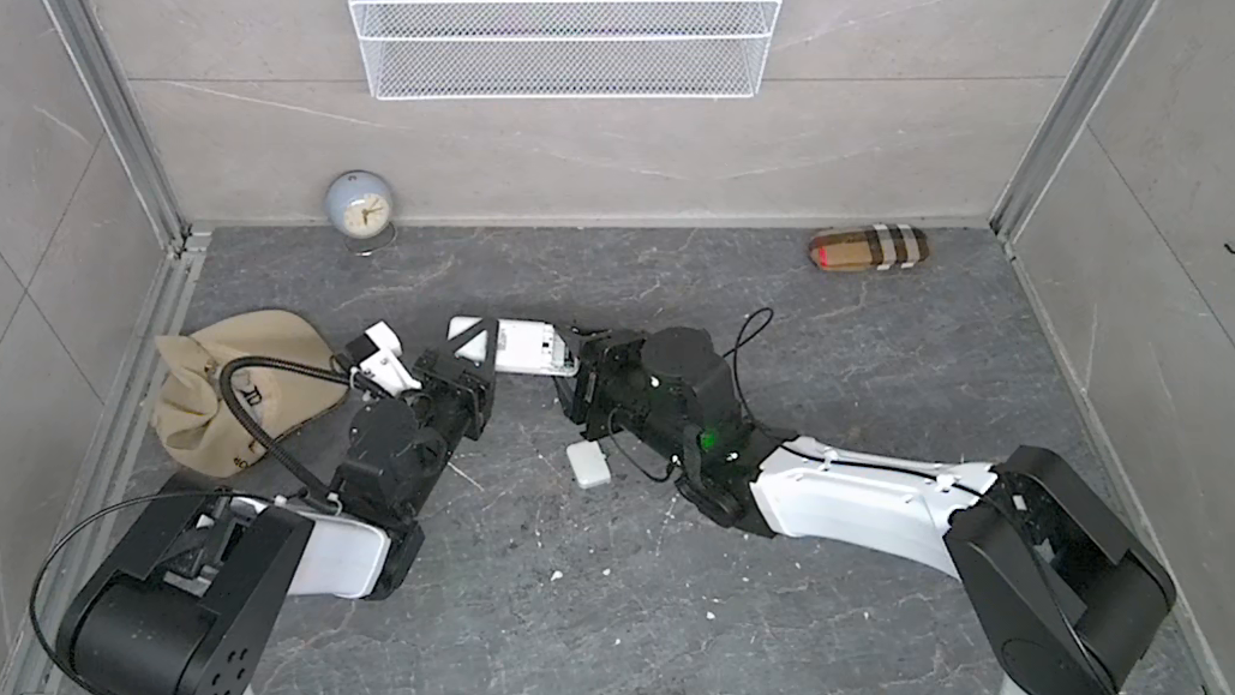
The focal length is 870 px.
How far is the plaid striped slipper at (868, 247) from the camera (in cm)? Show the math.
Edge pixels: (808, 247), (929, 247)
Actual span ≈ 16.0 cm
Apparent span = 929 − 808 = 121 px
Depth = focal length × actual span / apparent span = 870 × 16.0 / 121 = 115.0 cm
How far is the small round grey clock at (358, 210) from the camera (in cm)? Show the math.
Edge pixels: (358, 166), (358, 255)
Actual span ≈ 12.2 cm
Apparent span = 255 − 166 = 89 px
Depth = focal length × actual span / apparent span = 870 × 12.2 / 89 = 119.3 cm
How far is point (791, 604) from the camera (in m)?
0.89
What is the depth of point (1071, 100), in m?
1.09
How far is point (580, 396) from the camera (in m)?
0.81
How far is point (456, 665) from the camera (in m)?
0.85
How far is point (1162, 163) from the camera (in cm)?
98.2
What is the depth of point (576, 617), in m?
0.89
